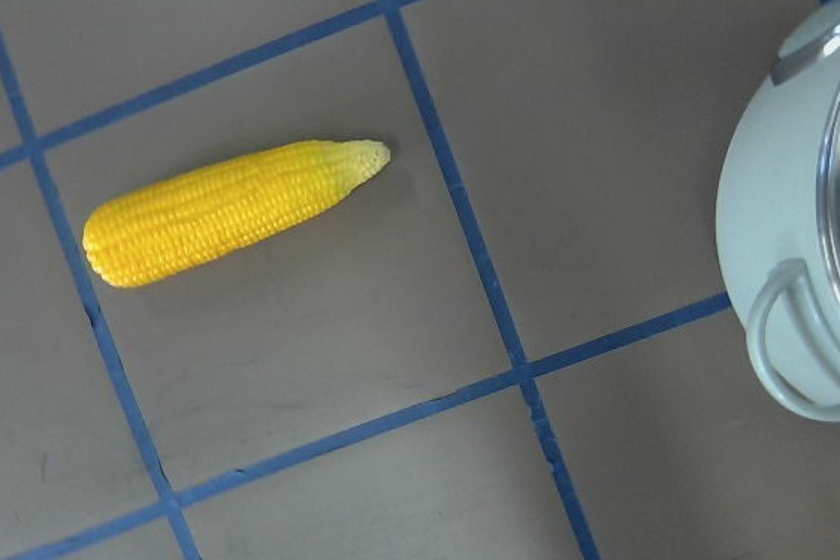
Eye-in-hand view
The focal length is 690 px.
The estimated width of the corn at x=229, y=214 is 4.8 centimetres.
